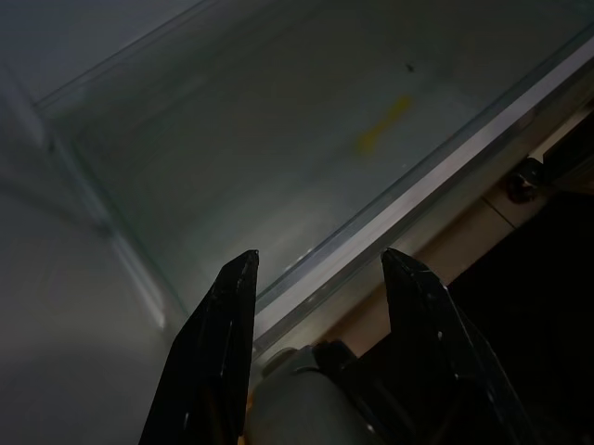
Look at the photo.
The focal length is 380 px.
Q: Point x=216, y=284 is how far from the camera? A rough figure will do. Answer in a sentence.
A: The camera is 9 cm from point x=216, y=284.
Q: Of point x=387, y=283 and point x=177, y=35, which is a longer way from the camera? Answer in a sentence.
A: Point x=177, y=35 is deeper.
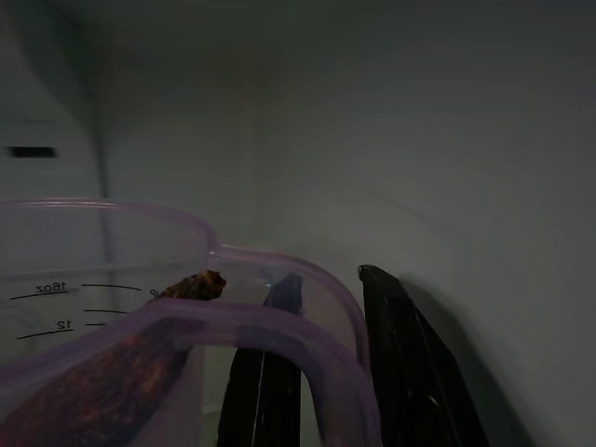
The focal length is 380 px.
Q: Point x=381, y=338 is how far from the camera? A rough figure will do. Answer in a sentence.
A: The camera is 8 cm from point x=381, y=338.
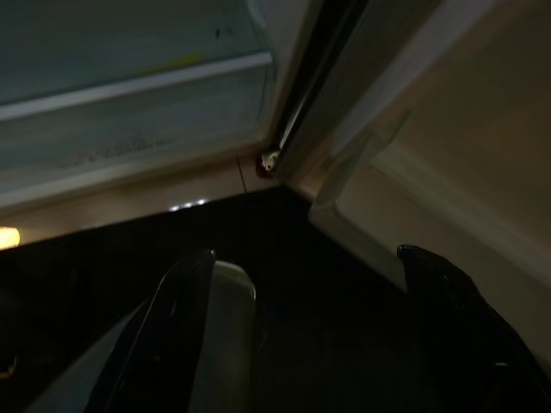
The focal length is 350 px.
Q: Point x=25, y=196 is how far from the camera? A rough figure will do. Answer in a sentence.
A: The camera is 54 cm from point x=25, y=196.
